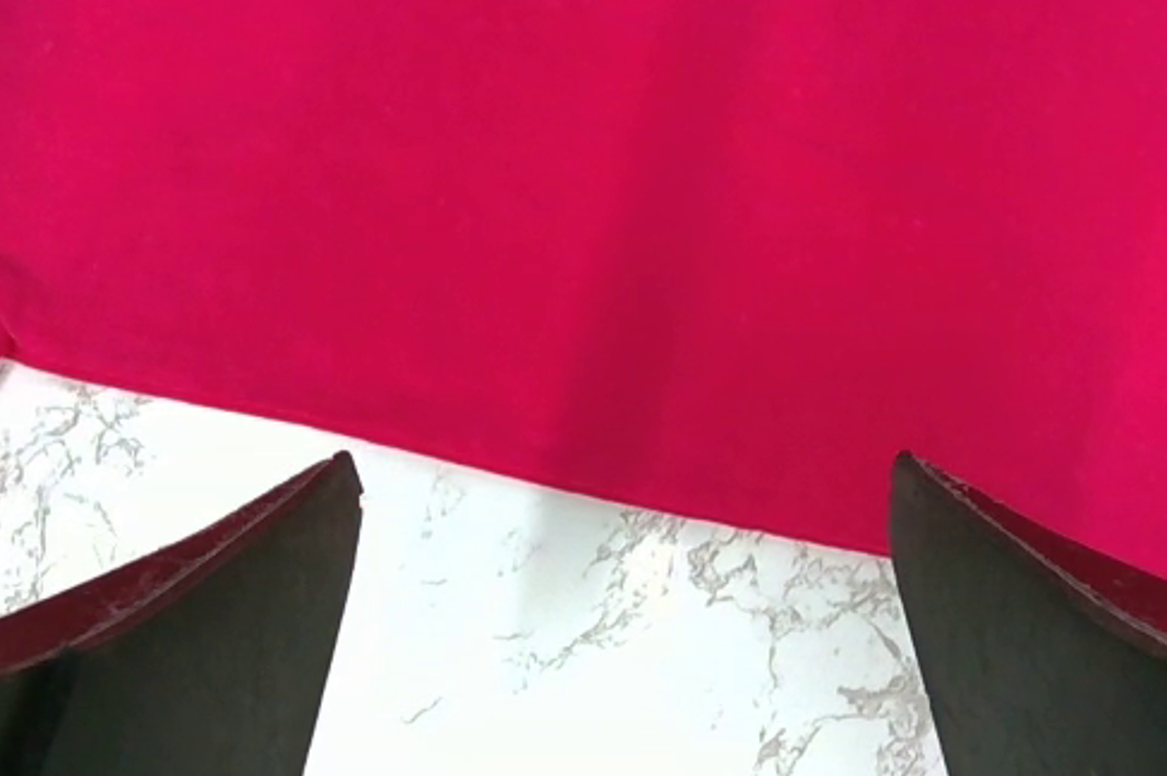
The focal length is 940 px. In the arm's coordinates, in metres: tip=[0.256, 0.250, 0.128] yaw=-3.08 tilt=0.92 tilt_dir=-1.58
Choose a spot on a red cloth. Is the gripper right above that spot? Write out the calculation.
Red cloth: pixel (693, 144)
Spot straight below the gripper: (589, 446)
Offset right in the picture ≈ 0.030 m
Offset up in the picture ≈ 0.085 m
Picture right, in the arm's axes = (cos(yaw), sin(yaw)) = (cos(-3.08), sin(-3.08)) = (-0.998, -0.062)
Picture up, in the arm's axes = (-sin(yaw), cos(yaw)) = (0.062, -0.998)
Move = offset right × picture right + offset up × picture up = 0.030 × (-0.998, -0.062) + 0.085 × (0.062, -0.998) = (-0.025, -0.087) m
New position = tip + move = (0.256, 0.250) + (-0.025, -0.087) = (0.231, 0.163) m
Length of the move = √((-0.025)² + (-0.087)²) = 0.091 m
Lined up (within 0.02 m)? 0.091 ≥ 0.02, so no
